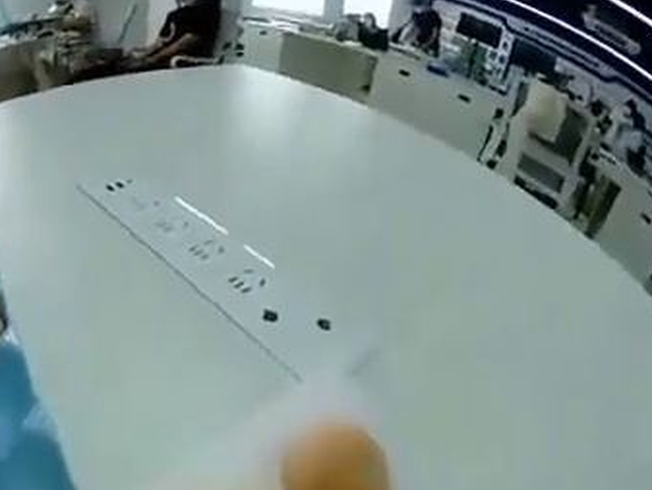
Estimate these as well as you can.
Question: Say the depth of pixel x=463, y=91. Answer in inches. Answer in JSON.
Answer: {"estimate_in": 84.4}

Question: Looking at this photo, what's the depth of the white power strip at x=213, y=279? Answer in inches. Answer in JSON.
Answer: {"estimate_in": 10.0}

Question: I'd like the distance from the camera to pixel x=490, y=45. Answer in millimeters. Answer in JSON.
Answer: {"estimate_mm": 4642}

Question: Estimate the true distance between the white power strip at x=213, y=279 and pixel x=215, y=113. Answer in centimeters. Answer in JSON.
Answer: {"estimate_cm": 38.8}

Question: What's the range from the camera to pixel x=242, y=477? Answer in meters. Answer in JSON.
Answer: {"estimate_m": 0.124}

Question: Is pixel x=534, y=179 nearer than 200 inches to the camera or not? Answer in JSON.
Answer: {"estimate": true}

